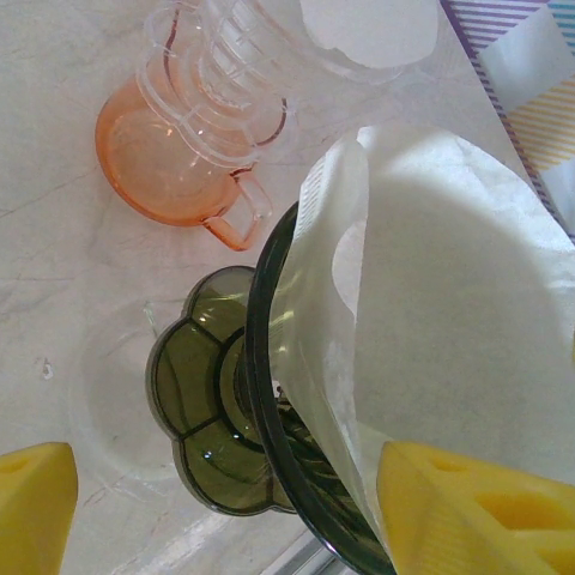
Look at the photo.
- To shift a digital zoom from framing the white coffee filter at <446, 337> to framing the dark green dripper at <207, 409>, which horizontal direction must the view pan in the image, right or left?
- Left.
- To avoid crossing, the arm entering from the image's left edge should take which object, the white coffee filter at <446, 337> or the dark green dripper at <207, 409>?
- The dark green dripper.
